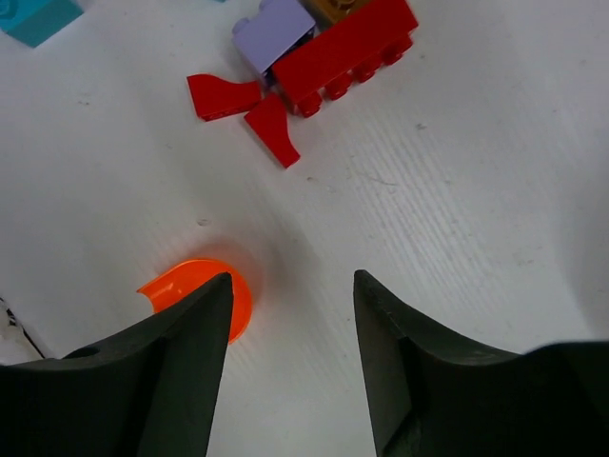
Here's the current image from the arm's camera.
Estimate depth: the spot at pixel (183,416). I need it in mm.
91 mm

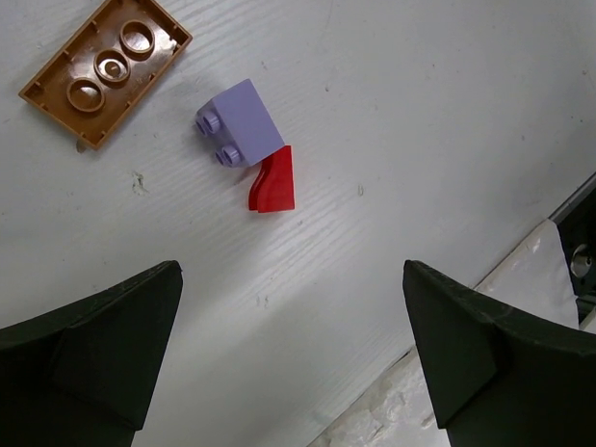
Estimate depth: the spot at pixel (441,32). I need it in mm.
235 mm

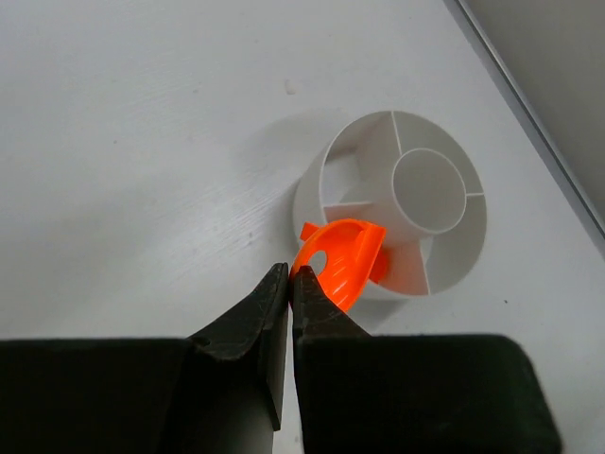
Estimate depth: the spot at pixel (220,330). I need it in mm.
82 mm

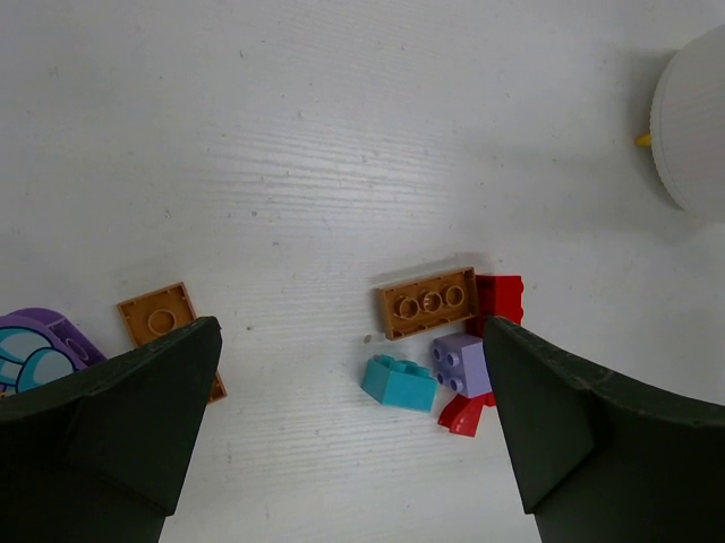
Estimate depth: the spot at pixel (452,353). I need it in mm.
261 mm

